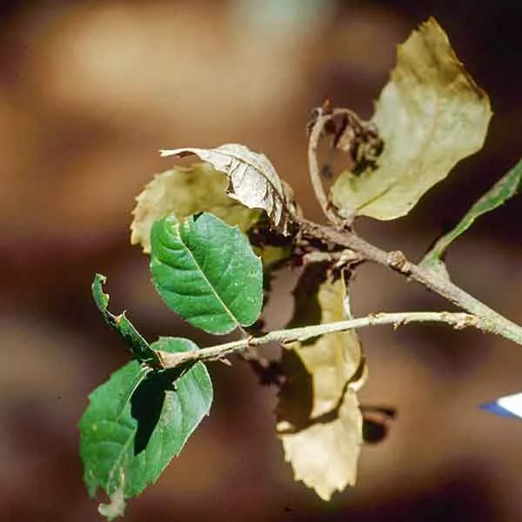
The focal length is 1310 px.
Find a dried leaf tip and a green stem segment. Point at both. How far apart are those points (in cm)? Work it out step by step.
Dried leaf tip: at (249, 180), depth ~ 27.3 cm
Green stem segment: at (480, 314), depth ~ 29.0 cm
Difference across the image ~ 5.7 cm
Depth difference = 29.0 - 27.3 = 1.7 cm
Straight-line distance = sqrt(difference across the image**2 + depth difference**2) = sqrt(5.7**2 + 1.7**2) = 5.9 cm
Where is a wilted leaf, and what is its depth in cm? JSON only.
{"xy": [322, 388], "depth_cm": 30.8}
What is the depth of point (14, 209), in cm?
45.9
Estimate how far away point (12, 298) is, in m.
0.46
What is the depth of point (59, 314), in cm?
45.6
